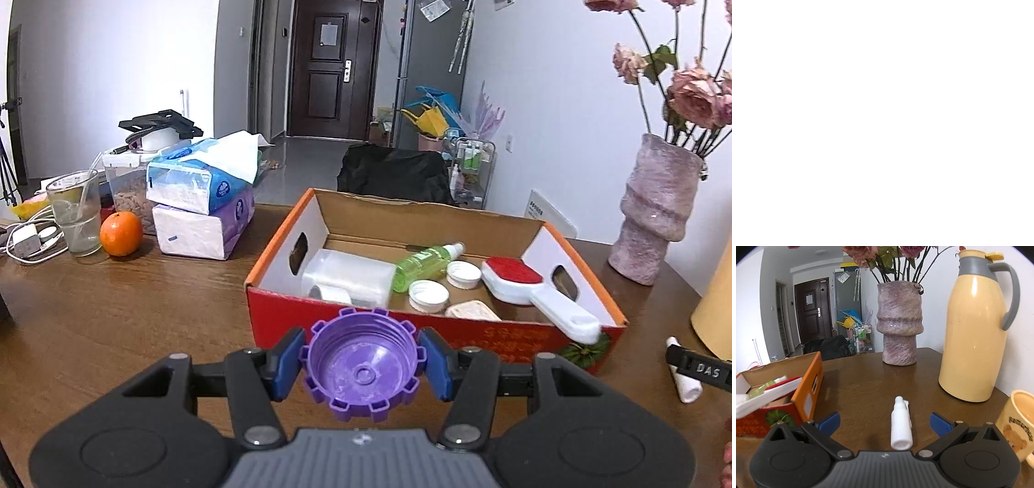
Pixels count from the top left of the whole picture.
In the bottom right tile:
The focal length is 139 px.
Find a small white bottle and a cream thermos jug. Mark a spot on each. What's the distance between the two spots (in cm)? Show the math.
Small white bottle: pixel (901, 429), depth ≈ 17.4 cm
Cream thermos jug: pixel (976, 335), depth ≈ 19.4 cm
Difference across the image ≈ 19.7 cm
Depth difference = 19.4 − 17.4 = 2.0 cm
Straight-line distance = √(difference across the image² + depth difference²) = √(19.7² + 2.0²) = 19.8 cm
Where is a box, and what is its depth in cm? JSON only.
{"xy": [808, 395], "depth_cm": 21.5}
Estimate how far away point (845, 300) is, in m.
2.388
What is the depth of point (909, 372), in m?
0.371
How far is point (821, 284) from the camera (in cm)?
323.8
